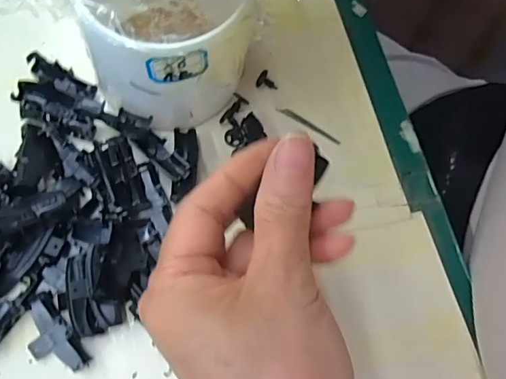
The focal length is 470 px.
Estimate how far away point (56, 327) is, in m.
0.223
